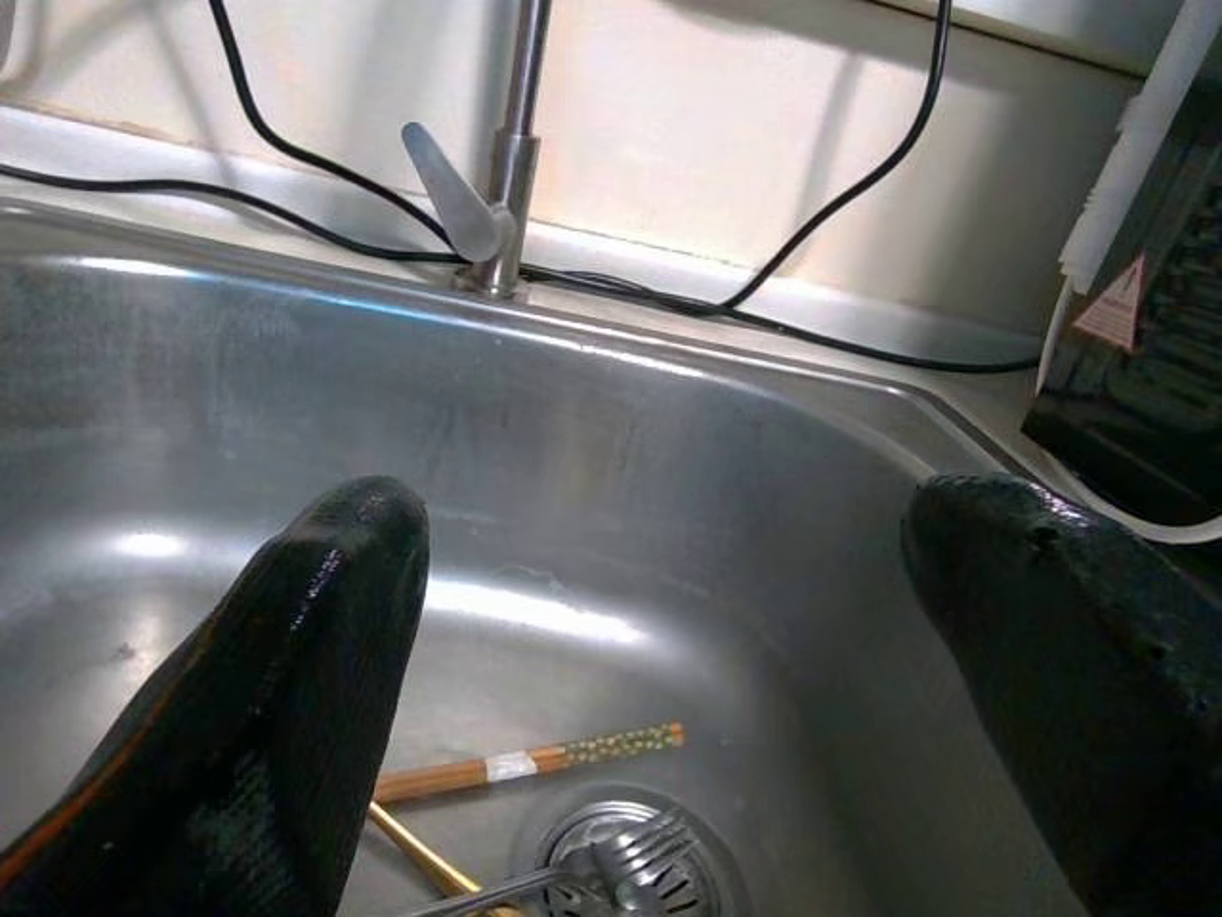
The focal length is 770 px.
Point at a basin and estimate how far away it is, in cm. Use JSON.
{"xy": [663, 511], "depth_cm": 41.0}
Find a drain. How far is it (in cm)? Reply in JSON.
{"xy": [684, 889], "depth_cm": 32.1}
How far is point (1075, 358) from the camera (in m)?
0.411
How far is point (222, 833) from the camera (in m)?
0.055
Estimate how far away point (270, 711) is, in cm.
5.9
